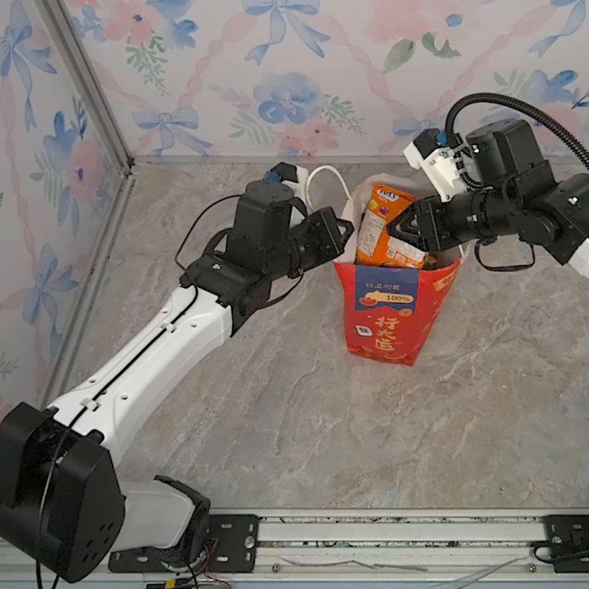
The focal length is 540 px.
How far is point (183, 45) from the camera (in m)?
1.04
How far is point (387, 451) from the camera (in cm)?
83.6
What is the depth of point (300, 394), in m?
0.89
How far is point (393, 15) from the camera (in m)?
1.00
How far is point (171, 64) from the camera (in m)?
1.08
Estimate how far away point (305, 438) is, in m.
0.85
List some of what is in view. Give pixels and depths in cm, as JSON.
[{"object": "aluminium base rail", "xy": [316, 566], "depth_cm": 74.1}]
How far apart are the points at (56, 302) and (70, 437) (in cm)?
66.5
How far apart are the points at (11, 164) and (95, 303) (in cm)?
30.0
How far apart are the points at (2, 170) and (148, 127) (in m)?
0.38
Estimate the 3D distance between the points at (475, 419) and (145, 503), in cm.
52.3
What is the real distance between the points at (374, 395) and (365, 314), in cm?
17.2
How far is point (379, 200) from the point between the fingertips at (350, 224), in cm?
5.6
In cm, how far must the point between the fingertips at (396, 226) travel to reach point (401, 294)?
9.9
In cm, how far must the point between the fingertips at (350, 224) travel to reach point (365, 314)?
13.6
